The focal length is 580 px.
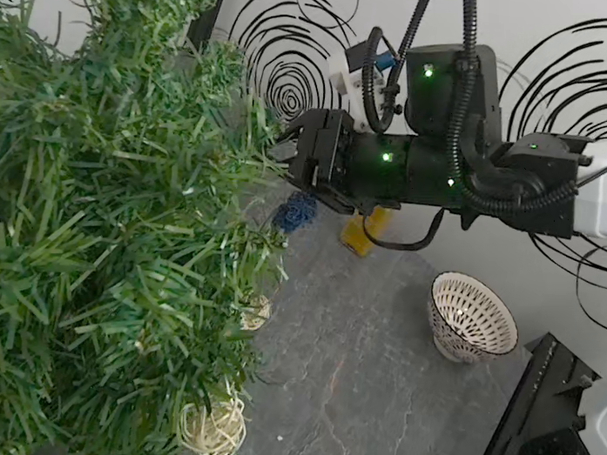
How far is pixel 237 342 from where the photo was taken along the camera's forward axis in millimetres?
273

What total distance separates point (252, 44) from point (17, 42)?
2.509 ft

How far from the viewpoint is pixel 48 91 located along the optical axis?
0.19 metres

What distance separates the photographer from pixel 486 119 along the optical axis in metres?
0.44

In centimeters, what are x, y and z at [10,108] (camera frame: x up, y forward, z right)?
(4.0, 20.6, -10.1)

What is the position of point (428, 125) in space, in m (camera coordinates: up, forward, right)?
(0.076, 0.449, 0.099)

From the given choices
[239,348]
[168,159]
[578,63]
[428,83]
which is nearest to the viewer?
[168,159]

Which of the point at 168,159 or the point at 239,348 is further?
the point at 239,348

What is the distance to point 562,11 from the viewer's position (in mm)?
676

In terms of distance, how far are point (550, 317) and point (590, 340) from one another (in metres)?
0.06

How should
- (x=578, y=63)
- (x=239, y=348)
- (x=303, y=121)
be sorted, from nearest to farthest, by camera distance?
(x=239, y=348), (x=303, y=121), (x=578, y=63)

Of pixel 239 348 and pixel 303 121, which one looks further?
pixel 303 121

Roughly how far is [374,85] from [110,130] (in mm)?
343

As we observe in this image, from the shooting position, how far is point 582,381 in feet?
2.57

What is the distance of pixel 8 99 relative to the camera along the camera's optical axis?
216mm

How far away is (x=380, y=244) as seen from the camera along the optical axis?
0.77m

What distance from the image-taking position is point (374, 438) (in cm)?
60.3

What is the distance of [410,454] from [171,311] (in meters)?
0.46

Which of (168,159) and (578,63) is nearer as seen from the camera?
(168,159)

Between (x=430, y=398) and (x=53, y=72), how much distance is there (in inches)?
21.80

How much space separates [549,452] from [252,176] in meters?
0.39

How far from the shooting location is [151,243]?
9.05 inches

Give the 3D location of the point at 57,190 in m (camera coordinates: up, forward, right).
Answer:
(0.014, 0.217, -0.087)
